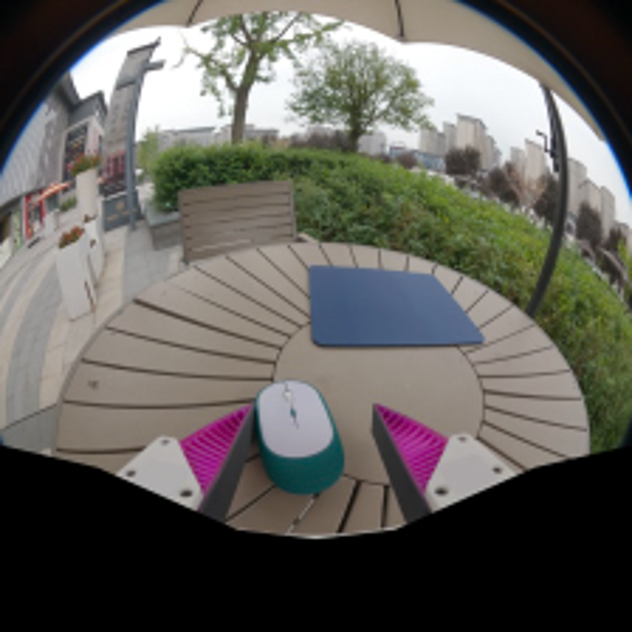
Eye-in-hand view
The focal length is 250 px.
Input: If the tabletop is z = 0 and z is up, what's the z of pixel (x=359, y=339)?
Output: Approximately 0.000 metres.
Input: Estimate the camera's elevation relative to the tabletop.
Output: Approximately 0.188 metres.
